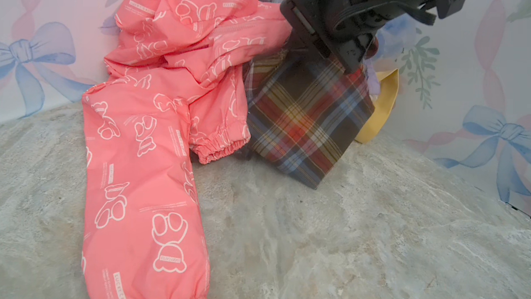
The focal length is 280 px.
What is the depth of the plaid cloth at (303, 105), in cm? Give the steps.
Physical span ~ 18.3 cm
Endpoints: (248, 65), (352, 141)
Apparent span = sqrt((352 - 248)**2 + (141 - 65)**2) = 129 px
Depth = focal length * physical span / apparent span = 280 * 18.3 / 129 = 39.7 cm
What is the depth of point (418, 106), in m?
0.57
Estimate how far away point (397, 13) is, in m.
0.24
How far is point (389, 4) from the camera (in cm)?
22.9
